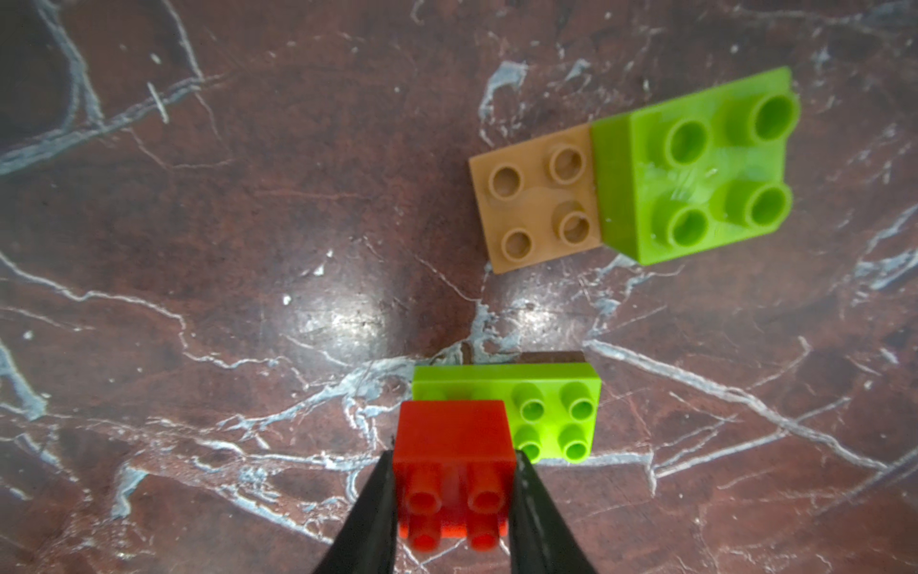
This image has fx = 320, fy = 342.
how far is the hand from the lime green square brick at pixel 693,192 at the finger tips
Answer in inches. A rough figure will do. Answer in JSON. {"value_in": 4}
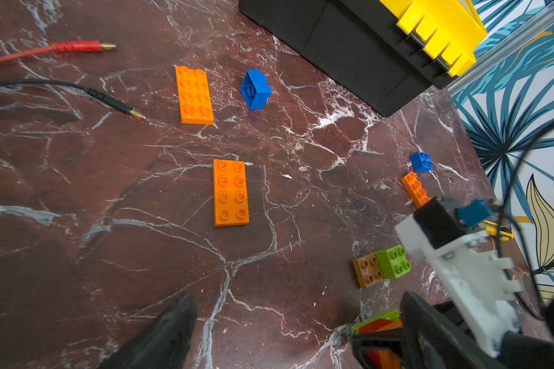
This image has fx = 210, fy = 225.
how far is the hand from the small blue brick at pixel 257,90 at the finger tips
Answer in inches. A rough figure will do. Answer in JSON. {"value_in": 9}
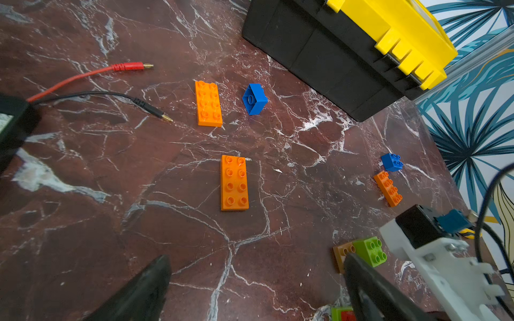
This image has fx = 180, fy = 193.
how far is the hand from the orange oblong brick at pixel 382,179 at the finger tips
Answer in inches. A rough figure will do. Answer in JSON. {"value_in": 15}
